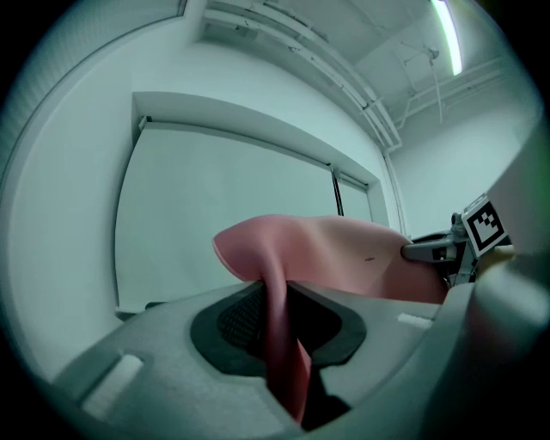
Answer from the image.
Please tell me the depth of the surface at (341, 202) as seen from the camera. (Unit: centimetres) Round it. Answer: roughly 108 centimeters
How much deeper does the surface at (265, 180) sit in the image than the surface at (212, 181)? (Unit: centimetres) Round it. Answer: roughly 14 centimeters
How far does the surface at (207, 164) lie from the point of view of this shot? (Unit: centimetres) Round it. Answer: roughly 53 centimeters
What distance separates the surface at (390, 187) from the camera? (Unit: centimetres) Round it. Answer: roughly 174 centimeters
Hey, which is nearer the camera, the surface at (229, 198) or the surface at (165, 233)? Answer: the surface at (165, 233)
